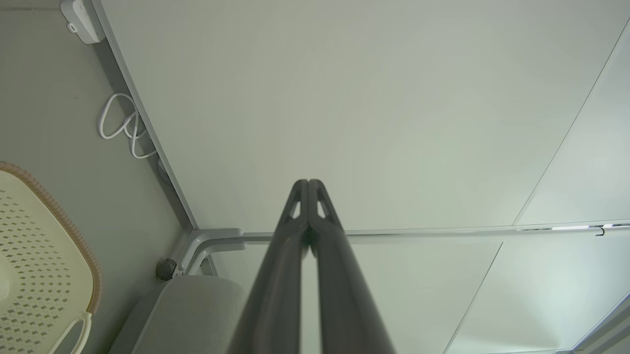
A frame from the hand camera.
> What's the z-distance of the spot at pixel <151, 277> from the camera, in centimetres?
73.7 centimetres
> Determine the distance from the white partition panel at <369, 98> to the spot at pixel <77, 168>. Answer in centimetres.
70.3 centimetres
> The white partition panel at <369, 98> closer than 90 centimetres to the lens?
yes
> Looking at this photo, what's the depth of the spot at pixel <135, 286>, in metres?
0.666 metres
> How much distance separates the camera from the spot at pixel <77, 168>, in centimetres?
51.3 centimetres
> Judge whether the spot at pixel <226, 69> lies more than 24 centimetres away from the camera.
yes
